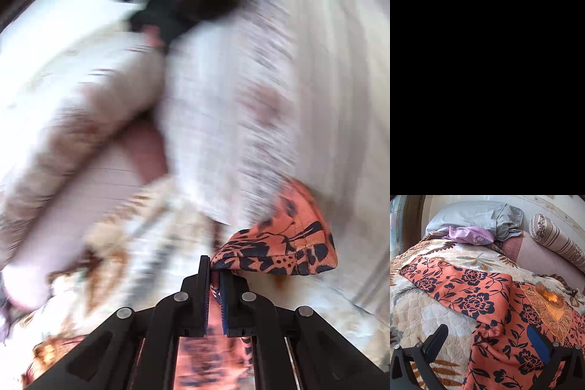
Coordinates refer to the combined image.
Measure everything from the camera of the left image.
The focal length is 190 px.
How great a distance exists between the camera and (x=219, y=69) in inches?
7.90

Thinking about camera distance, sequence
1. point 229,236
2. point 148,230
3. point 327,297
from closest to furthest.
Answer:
point 327,297 < point 229,236 < point 148,230

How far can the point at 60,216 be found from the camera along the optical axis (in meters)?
0.371

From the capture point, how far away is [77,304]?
0.296 m

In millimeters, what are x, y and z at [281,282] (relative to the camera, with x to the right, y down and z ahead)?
(107, 108, 193)

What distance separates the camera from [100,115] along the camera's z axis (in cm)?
30.4

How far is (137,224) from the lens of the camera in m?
0.380

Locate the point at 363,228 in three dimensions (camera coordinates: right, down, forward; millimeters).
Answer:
(153, 26, 113)

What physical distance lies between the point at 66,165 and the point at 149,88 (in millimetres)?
233

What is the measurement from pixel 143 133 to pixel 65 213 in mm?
284

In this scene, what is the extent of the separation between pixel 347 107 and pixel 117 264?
428 mm

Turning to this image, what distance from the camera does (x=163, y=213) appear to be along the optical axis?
0.387 m

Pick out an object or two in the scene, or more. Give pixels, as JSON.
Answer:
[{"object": "orange floral cloth", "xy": [293, 240]}]

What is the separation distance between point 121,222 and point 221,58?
1.149ft

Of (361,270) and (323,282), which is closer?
(361,270)

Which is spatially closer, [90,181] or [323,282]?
[323,282]

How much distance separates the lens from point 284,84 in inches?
5.45

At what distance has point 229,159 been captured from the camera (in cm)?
24.3
